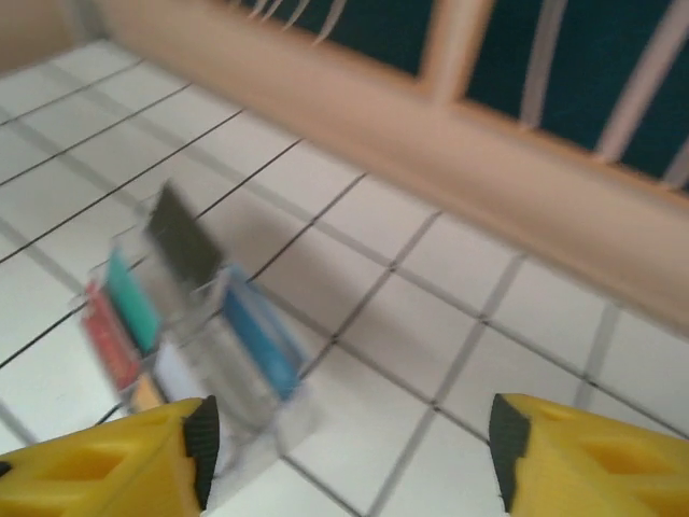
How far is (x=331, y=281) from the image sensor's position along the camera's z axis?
1.344 ft

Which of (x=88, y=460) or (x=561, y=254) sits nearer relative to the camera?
(x=88, y=460)

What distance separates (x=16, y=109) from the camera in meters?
0.54

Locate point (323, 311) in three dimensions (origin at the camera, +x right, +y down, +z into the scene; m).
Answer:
(-0.019, 0.044, 0.388)

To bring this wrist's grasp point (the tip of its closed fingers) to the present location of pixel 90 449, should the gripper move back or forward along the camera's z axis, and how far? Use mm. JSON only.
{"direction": "back", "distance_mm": 22}

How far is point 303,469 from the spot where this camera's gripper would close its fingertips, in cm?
24.4

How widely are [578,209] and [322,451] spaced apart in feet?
1.07

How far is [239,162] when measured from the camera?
0.51m

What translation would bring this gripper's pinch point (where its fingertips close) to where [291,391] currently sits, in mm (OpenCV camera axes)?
(-34, 42, 159)

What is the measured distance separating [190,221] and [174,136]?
10.98 inches

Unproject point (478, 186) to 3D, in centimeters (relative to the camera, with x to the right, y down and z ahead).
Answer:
(14.6, -8.3, 46.1)

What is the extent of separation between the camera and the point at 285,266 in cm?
41.7

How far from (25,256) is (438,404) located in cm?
40.4

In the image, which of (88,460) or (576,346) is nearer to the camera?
(88,460)

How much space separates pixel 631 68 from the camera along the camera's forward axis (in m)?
0.32

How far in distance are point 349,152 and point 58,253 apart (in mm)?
332

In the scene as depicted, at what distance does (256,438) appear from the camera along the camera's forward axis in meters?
0.30

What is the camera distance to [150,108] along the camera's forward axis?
0.56 meters

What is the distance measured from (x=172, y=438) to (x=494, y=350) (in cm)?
34.4

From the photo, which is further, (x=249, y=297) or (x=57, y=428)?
(x=57, y=428)

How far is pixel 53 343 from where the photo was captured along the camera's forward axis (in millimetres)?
351

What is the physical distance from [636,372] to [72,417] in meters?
0.47

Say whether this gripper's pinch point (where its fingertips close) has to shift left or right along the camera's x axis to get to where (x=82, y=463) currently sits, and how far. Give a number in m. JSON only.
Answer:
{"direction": "left", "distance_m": 0.047}

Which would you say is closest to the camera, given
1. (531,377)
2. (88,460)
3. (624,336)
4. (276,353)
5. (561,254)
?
(88,460)

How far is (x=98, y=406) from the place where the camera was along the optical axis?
0.32 m

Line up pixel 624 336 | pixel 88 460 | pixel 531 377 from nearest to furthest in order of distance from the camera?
pixel 88 460 < pixel 531 377 < pixel 624 336

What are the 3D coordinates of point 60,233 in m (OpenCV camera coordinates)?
(-0.284, -0.030, 0.422)
